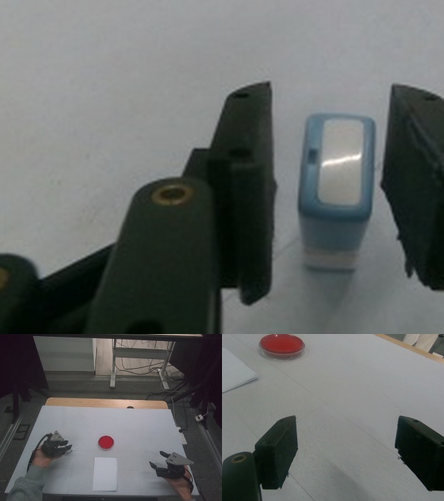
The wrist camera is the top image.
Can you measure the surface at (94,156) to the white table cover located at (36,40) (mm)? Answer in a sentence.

The real-world distance between the surface at (94,156) and the white table cover located at (36,40) is approximately 57 mm.

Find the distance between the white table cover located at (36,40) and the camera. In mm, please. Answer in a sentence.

The depth at the white table cover located at (36,40) is 191 mm.

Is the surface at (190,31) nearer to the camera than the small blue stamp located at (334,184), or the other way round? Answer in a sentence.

Of the two, the small blue stamp located at (334,184) and the surface at (190,31), the one nearest the camera is the small blue stamp located at (334,184).

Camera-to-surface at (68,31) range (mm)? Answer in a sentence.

The distance from the camera to the surface at (68,31) is 190 mm.

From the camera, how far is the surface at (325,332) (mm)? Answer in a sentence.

In this image, the depth of the surface at (325,332) is roughly 130 mm.

